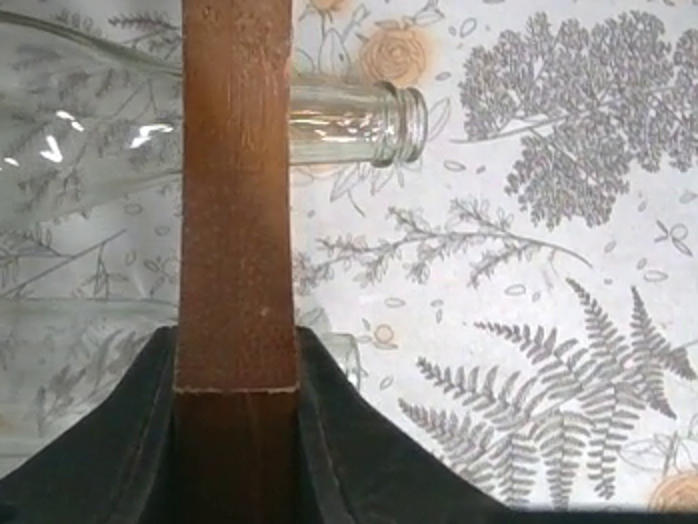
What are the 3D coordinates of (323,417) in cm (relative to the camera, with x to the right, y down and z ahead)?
(-0.3, 1.8, 10.0)

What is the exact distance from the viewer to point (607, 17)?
36.4 cm

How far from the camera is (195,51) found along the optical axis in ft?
0.375

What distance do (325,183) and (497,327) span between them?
0.317 ft

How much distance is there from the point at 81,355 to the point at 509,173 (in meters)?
0.197

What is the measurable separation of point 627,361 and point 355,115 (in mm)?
160

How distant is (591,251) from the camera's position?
1.241ft

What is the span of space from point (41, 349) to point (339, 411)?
0.940 ft

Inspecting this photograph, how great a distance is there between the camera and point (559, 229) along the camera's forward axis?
375 mm

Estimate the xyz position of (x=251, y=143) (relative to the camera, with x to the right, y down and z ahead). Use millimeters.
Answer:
(-14, -16, 116)

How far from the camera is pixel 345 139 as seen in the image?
0.349 metres

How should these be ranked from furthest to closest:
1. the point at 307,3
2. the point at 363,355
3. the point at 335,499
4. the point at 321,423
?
the point at 363,355 → the point at 307,3 → the point at 321,423 → the point at 335,499

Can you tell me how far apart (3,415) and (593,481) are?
0.258 meters

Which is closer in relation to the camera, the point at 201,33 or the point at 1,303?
the point at 201,33

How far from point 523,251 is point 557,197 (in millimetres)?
27

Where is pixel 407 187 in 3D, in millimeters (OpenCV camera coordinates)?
(23, -32, 366)

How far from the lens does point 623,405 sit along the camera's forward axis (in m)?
0.390

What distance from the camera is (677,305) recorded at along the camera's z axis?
0.386 meters

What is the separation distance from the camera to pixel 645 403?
391 mm

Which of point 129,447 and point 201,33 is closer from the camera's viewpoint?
point 129,447

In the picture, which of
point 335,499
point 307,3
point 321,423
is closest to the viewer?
point 335,499

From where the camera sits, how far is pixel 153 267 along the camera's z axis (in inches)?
14.13
